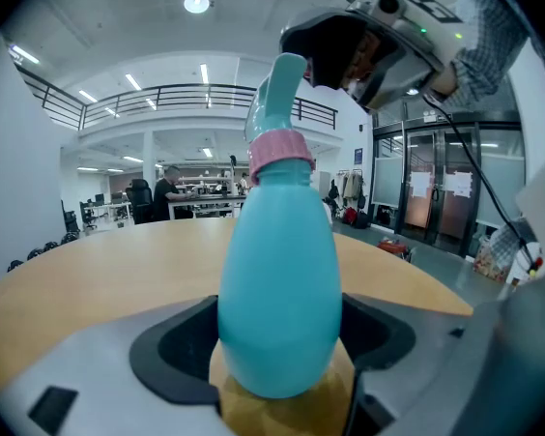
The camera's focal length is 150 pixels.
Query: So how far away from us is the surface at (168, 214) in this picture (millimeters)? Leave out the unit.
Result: 1607
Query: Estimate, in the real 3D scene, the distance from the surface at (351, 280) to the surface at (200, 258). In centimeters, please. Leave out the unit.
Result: 28.1
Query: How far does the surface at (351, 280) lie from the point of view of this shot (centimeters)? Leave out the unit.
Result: 20.6
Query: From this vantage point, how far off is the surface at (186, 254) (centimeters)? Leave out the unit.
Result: 28.3
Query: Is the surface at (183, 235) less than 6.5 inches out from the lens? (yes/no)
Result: no
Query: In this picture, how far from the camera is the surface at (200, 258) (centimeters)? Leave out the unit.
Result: 27.1
